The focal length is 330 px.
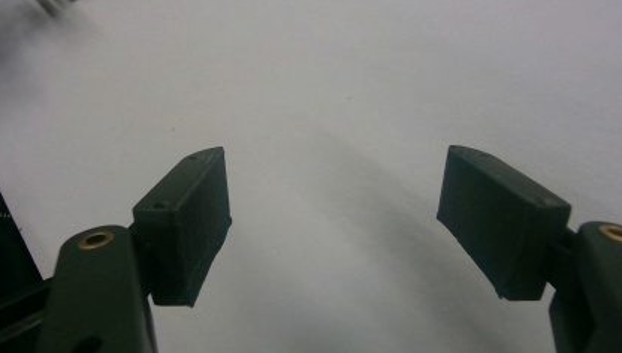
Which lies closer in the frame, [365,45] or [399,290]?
[399,290]

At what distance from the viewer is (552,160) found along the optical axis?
13.1 cm

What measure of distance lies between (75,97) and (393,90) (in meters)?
0.242

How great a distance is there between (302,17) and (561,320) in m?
0.206

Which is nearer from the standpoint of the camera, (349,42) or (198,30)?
(349,42)

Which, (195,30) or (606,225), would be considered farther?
(195,30)

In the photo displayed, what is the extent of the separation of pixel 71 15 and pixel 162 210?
0.353 metres

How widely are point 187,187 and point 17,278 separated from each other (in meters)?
0.186

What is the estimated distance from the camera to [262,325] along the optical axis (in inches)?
5.44

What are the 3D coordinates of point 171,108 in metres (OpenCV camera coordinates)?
(-0.092, -0.045, 0.212)

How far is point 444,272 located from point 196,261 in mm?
95

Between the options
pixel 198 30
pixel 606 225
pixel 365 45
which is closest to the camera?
pixel 606 225

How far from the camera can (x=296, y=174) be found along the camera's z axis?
0.164 m

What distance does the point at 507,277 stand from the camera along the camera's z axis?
2.95 inches

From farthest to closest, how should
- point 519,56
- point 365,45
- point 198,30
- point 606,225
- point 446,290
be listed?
point 198,30, point 365,45, point 519,56, point 446,290, point 606,225

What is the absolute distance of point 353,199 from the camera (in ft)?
0.491

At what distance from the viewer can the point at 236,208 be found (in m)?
0.166

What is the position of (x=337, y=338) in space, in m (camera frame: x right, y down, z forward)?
(0.010, 0.064, 0.127)

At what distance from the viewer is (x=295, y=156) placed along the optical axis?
0.553 feet

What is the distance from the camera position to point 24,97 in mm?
275

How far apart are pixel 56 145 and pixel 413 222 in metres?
0.251

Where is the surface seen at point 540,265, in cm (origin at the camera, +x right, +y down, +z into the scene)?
(5.1, 2.0, 7.2)

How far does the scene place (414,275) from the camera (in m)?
0.129
